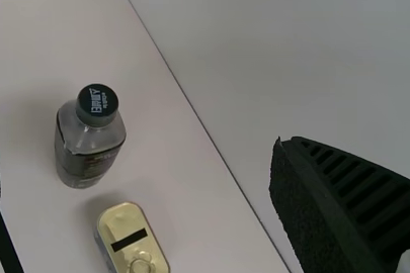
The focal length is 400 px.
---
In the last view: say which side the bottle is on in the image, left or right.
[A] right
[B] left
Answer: [B] left
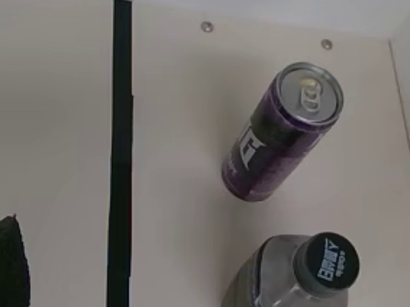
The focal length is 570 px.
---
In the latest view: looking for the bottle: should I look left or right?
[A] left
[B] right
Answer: [B] right
